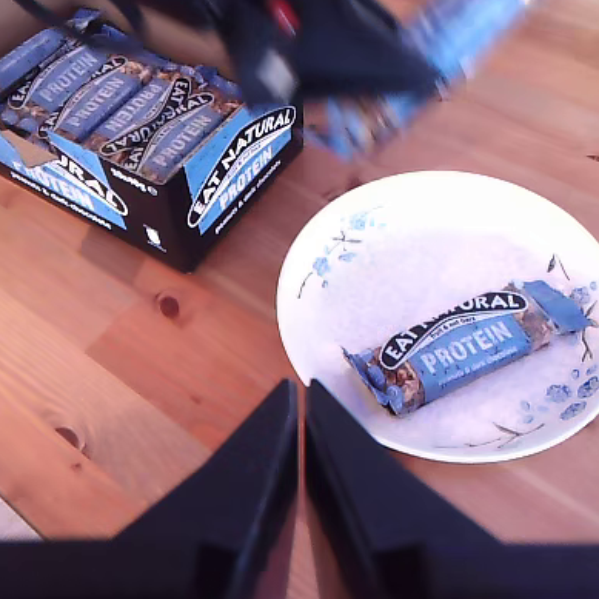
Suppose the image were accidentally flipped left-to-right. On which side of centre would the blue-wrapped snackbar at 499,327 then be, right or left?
left
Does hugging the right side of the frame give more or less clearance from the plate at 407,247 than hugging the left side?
less
